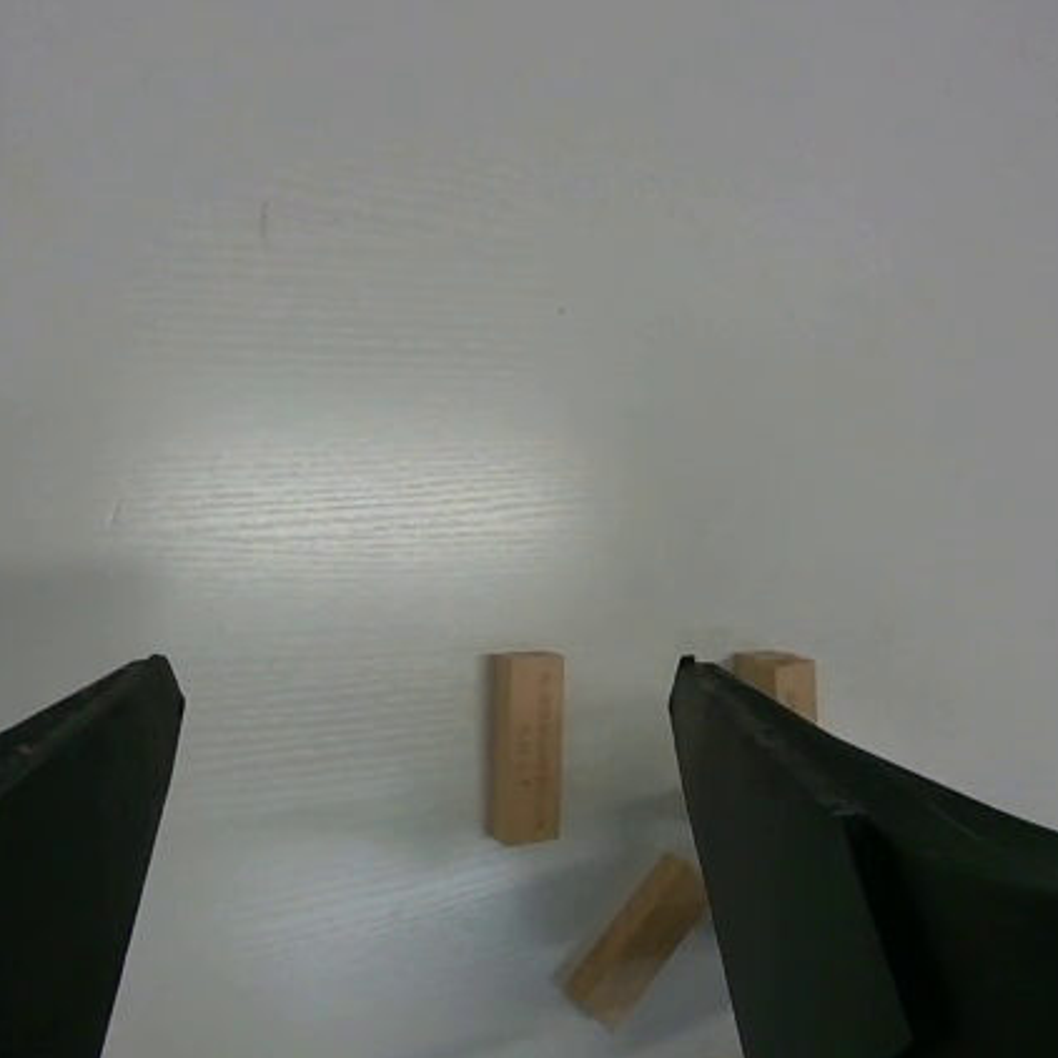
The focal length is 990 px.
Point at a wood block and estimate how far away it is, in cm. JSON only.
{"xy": [530, 678], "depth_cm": 38.3}
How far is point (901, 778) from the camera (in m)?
0.10
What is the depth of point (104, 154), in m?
0.31
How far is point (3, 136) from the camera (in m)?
0.30
